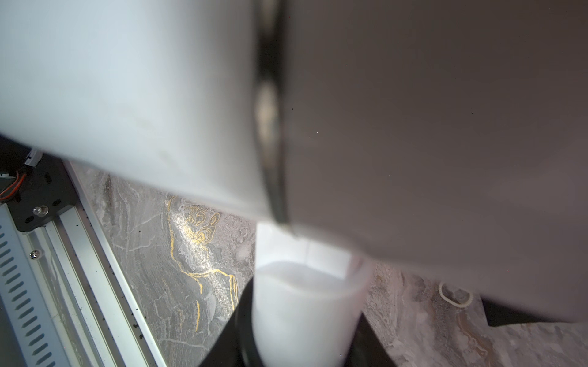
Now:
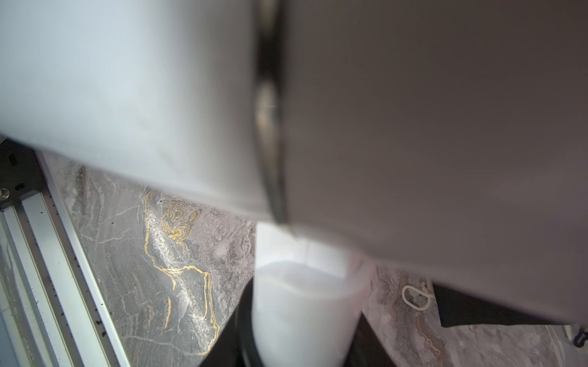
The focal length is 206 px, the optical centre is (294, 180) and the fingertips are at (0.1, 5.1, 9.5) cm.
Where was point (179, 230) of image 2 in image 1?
[202, 235]
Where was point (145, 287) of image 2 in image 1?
[174, 292]
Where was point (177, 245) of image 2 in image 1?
[200, 249]
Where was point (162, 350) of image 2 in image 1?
[194, 352]
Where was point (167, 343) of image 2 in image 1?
[199, 345]
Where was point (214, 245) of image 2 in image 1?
[237, 247]
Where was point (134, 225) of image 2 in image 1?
[160, 232]
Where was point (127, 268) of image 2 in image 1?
[157, 274]
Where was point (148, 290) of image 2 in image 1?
[177, 294]
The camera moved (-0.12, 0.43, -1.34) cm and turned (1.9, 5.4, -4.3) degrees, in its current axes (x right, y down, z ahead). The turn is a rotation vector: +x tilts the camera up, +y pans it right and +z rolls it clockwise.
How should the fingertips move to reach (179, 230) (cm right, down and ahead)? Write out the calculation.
In image 1: (202, 235)
Lens distortion: small
Without the rotation = (202, 235) rotated by (-1.9, -5.4, 4.3) degrees = (172, 237)
Parallax in x = 172 - 179 = -7 px, too small to triangulate
Depth by eye ≈ 27.0 cm
Right of the camera ≈ -15.0 cm
Down from the camera ≈ 6.2 cm
From the fingertips = (right, down, depth) - fingertips = (-15.0, 6.2, 27.0) - (0.1, 5.1, 9.5) = (-15.1, 1.1, 17.5) cm
Is that point where the fingertips would close? no
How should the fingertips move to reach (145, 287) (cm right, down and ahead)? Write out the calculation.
In image 1: (174, 292)
Lens distortion: small, but non-square pixels can throw off triangulation
Depth by eye ≈ 25.2 cm
Right of the camera ≈ -18.2 cm
Down from the camera ≈ 12.3 cm
From the fingertips = (right, down, depth) - fingertips = (-18.2, 12.3, 25.2) - (0.1, 5.1, 9.5) = (-18.3, 7.2, 15.7) cm
Is that point where the fingertips would close? no
